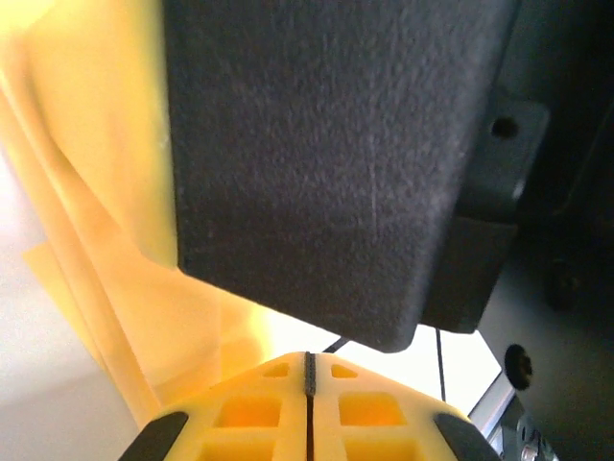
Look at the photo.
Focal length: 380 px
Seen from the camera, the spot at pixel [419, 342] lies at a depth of 171 mm.
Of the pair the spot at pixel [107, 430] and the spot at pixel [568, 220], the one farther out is the spot at pixel [107, 430].
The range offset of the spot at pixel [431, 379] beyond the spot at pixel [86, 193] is 105 mm.
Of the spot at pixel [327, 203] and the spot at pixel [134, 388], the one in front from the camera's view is the spot at pixel [327, 203].
